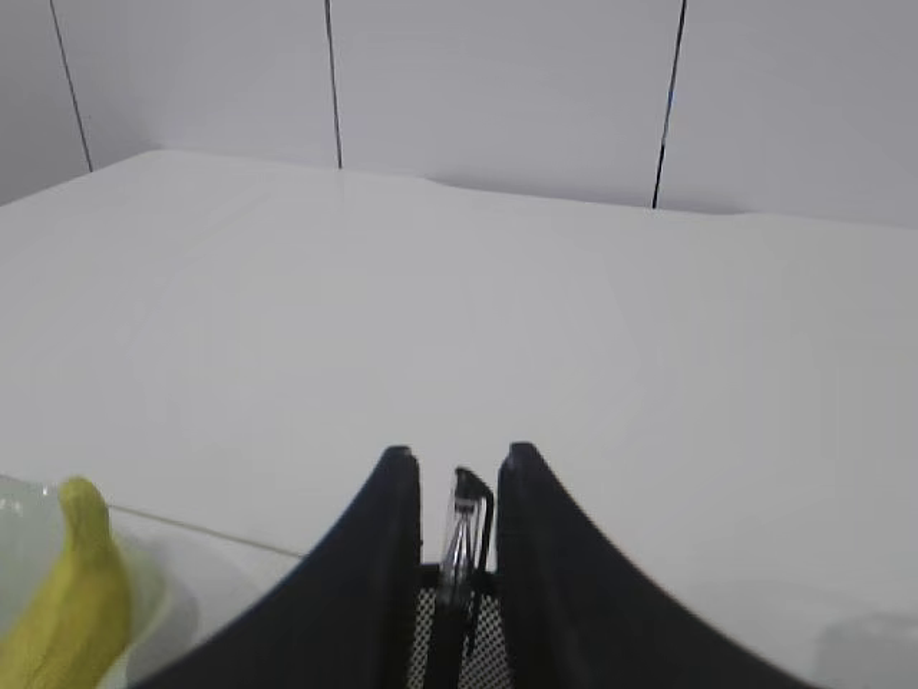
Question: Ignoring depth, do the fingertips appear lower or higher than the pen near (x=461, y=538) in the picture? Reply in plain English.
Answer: In the picture, the fingertips appear higher than the pen near (x=461, y=538).

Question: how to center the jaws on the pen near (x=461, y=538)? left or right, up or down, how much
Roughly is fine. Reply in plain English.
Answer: 0cm to the right and 8cm down to line up with the pen near (x=461, y=538).

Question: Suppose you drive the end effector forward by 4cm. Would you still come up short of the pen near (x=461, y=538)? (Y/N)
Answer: Y.

